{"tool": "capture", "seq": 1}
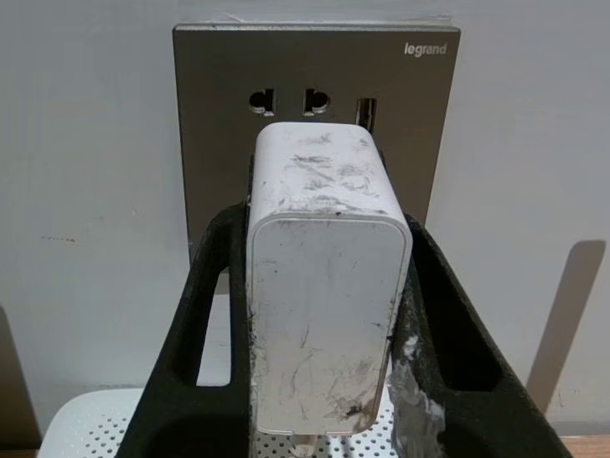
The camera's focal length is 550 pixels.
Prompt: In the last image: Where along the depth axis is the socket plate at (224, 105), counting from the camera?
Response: 17.0 cm.

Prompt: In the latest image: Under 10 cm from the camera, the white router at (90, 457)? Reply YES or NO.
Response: NO.

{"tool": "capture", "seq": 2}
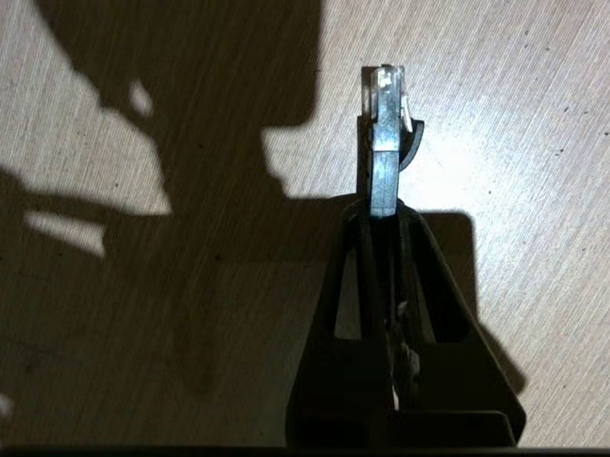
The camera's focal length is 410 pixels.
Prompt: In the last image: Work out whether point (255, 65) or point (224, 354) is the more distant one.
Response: Point (224, 354).

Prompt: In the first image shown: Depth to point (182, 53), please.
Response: 16.2 cm.

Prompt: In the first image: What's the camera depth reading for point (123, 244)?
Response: 19.8 cm.

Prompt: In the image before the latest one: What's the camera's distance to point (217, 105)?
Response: 17.0 cm.

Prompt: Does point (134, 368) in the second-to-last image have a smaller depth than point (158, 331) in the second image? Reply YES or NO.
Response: NO.

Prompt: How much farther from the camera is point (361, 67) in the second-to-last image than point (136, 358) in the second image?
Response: 2.5 cm.

